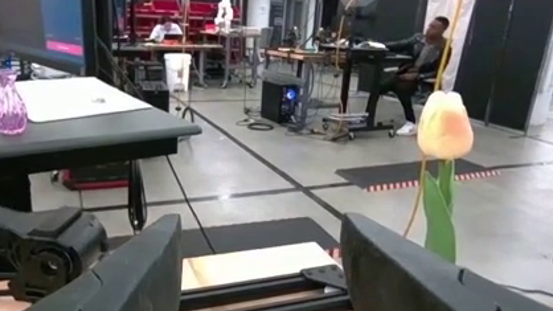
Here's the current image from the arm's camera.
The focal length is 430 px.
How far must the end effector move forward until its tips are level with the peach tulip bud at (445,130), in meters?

About 0.162 m.

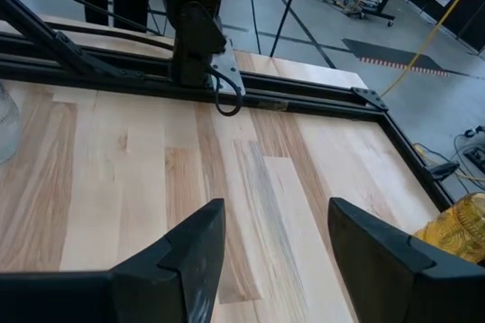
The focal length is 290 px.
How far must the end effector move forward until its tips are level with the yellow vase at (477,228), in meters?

About 0.174 m.

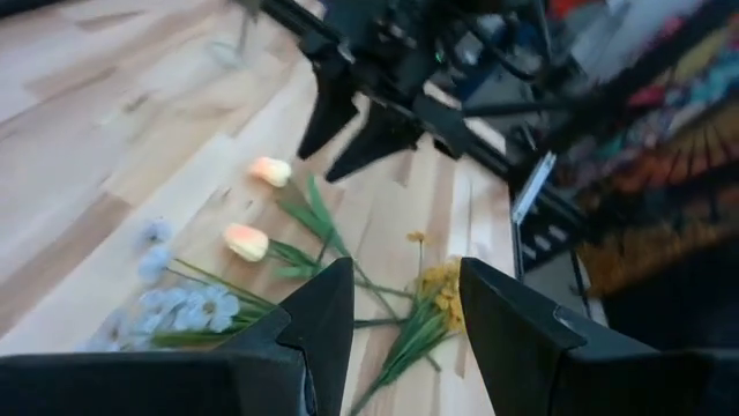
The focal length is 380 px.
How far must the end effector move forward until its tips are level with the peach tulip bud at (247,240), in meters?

About 0.235 m.

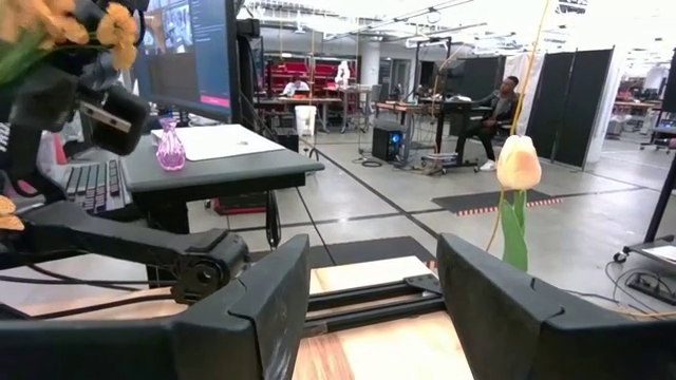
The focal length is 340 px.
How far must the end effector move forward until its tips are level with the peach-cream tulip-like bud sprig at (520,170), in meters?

About 0.161 m.

